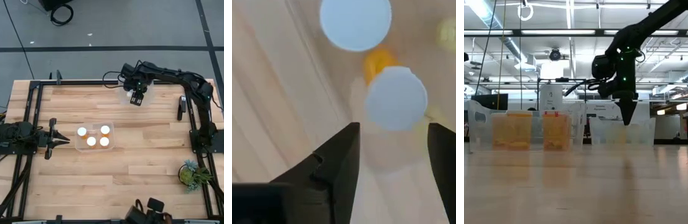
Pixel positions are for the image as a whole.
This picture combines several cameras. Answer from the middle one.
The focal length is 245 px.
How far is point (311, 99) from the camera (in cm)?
16.9
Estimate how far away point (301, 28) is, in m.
0.153
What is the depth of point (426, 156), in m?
0.192
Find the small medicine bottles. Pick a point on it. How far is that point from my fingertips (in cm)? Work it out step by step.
Where the fingertips would meet: at (397, 131), depth ≈ 10.9 cm
Small medicine bottles: at (397, 98), depth ≈ 10.3 cm
Forward = object depth − fingertip depth = 10.3 − 10.9 = -0.6 cm
Right of the fingertips ≈ -0.1 cm
Down from the fingertips ≈ -1.5 cm
Total distance = √(forward² + right² + down²) = √((-0.6)² + (-0.1)² + (-1.5)²) = 1.6 cm
